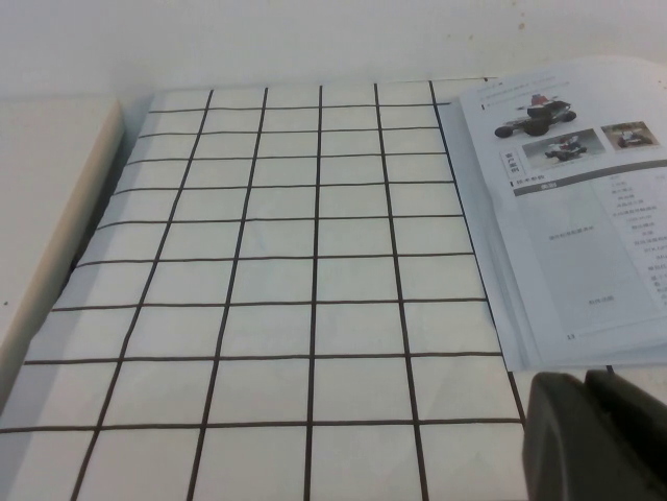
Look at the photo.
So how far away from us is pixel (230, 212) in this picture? about 43.3 cm
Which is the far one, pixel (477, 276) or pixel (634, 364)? pixel (477, 276)
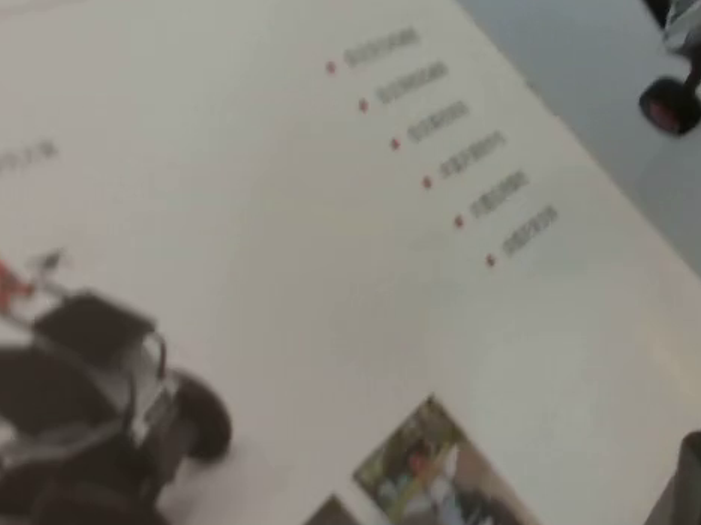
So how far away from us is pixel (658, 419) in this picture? about 23.1 cm
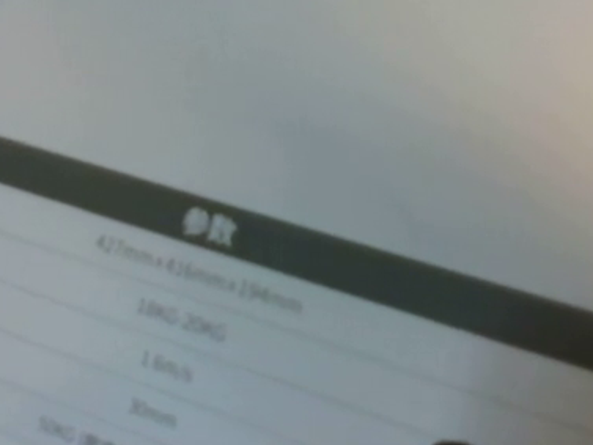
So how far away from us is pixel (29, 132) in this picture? about 18.7 cm
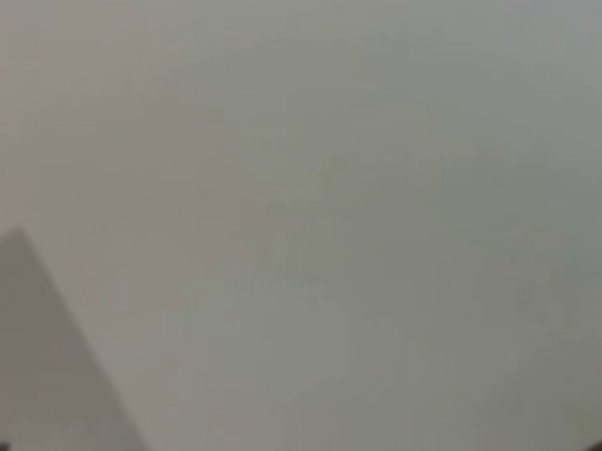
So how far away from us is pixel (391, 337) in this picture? about 10.8 cm
